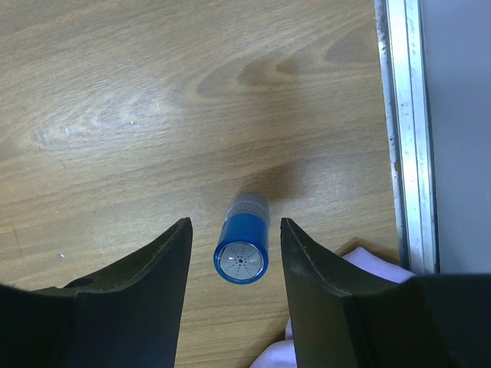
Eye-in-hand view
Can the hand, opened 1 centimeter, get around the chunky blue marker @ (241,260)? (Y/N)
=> N
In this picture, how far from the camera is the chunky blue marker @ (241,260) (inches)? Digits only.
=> 5.8
